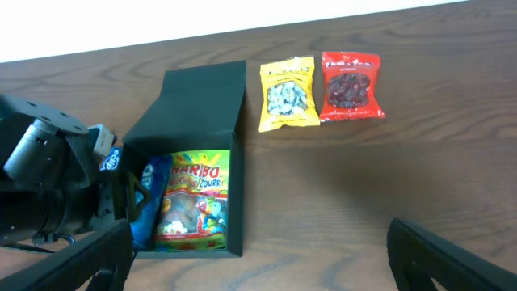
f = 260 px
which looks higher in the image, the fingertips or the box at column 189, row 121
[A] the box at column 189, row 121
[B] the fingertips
A
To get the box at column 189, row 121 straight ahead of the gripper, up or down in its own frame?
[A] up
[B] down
B
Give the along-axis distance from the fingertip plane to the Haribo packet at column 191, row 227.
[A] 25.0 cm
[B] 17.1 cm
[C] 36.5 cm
A
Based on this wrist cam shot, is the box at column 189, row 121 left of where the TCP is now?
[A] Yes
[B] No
A
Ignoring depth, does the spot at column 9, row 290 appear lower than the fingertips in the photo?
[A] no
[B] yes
B
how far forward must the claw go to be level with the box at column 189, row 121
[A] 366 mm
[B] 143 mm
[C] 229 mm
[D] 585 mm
A
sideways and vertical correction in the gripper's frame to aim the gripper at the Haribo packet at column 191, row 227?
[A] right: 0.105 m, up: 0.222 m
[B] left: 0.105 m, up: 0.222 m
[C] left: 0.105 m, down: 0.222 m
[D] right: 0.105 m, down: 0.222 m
C
